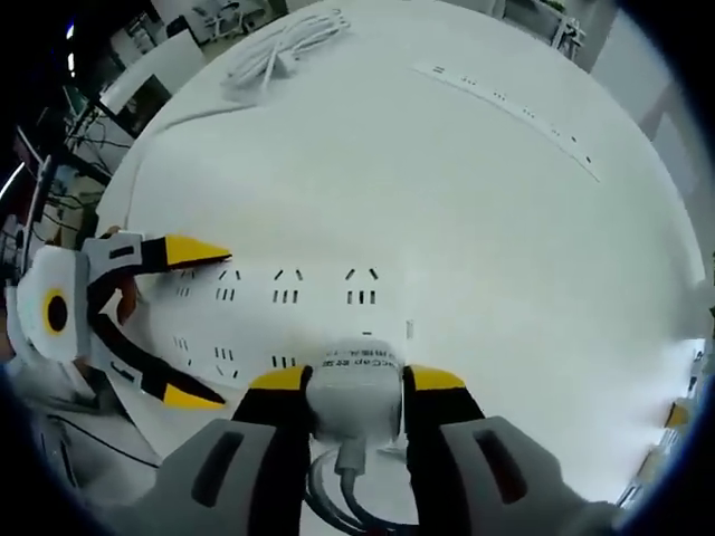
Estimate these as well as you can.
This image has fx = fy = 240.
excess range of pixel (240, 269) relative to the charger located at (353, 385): 66 mm
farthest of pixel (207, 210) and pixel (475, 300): pixel (207, 210)
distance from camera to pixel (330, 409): 78 mm
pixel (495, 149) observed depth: 180 mm
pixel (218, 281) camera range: 143 mm
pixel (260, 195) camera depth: 188 mm
